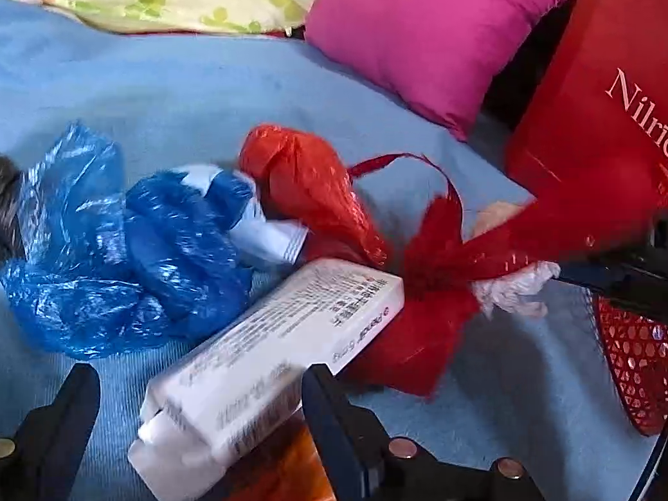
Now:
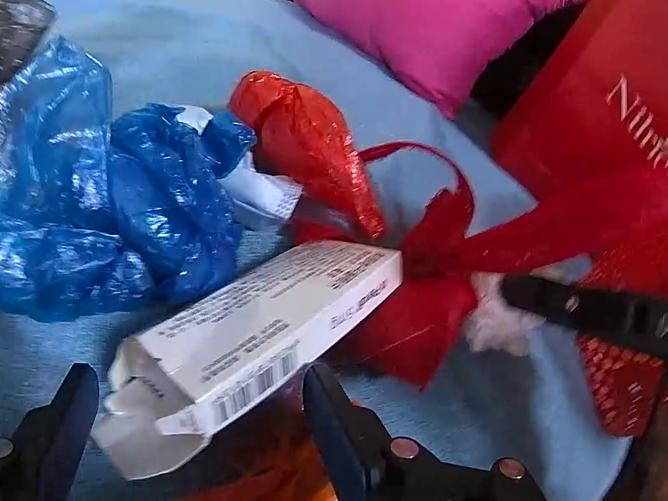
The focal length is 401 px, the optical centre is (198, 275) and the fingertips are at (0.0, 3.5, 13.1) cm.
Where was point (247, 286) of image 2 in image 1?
[257, 325]
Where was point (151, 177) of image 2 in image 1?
[161, 234]
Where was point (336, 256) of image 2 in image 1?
[340, 285]
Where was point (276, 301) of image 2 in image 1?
[283, 341]
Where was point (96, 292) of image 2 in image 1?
[122, 332]
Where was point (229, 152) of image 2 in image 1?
[230, 206]
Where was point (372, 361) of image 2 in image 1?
[376, 377]
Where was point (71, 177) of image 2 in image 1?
[95, 238]
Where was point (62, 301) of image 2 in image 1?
[95, 341]
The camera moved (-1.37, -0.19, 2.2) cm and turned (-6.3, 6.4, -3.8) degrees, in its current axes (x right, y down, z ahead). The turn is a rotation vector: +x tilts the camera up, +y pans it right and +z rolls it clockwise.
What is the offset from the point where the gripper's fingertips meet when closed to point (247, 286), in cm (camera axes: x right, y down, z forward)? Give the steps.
In image 1: (257, 325)
Lens distortion: small
With the camera's turn undone = (257, 325) rotated by (6.3, -6.4, 3.8) degrees = (210, 283)
Disparity in x = 210 − 247 = -37 px
Pixels from centre = 210 − 198 = 12 px
Depth = (focal length × move right − pixels from centre × move ahead) ÷ disparity = (401 × (-1.37) − 12 × 2.2) ÷ (-37) = (-549.37 − 26.4) ÷ (-37) = -575.77 ÷ (-37) = 15.6 cm
Right of the camera = (x − centre x) × depth ÷ focal length = (247 − 198) × 15.6 ÷ 401 = 1.9 cm
Down from the camera = (y − centre y) × depth ÷ focal length = (286 − 275) × 15.6 ÷ 401 = 0.4 cm
Offset = (right, down, depth) − fingertips = (1.9, 0.4, 15.6) − (0.0, 3.5, 13.1) = (1.9, -3.1, 2.5) cm
Between the fingers? no
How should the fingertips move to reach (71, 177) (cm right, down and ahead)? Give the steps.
In image 1: (95, 238)
Lens distortion: too large to triangulate
Estimated depth ≈ 13.1 cm
Right of the camera ≈ -4.4 cm
Down from the camera ≈ -3.4 cm
Offset = (right, down, depth) − fingertips = (-4.4, -3.4, 13.1) − (0.0, 3.5, 13.1) = (-4.4, -6.9, 0.0) cm
Between the fingers? no
